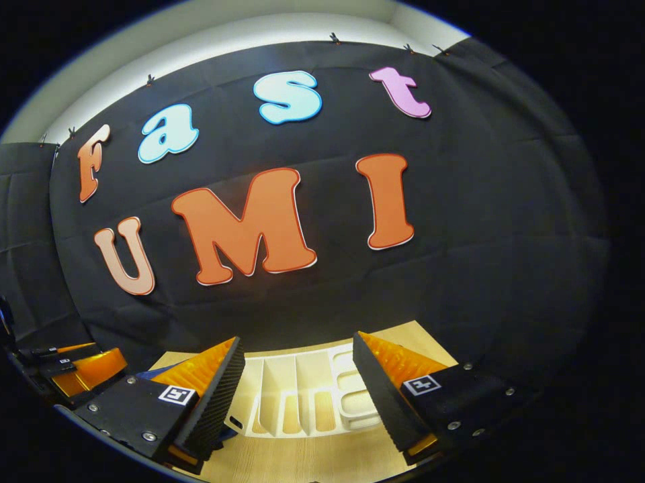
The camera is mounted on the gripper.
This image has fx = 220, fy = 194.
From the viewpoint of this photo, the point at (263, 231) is fifty-four centimetres away.
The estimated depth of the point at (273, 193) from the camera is fifty-two centimetres.
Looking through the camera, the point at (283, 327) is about sixty-three centimetres away.
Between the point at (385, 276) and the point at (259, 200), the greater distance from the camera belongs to the point at (385, 276).
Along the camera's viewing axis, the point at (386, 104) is fifty-two centimetres out.
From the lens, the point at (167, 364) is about fifty-six centimetres away.
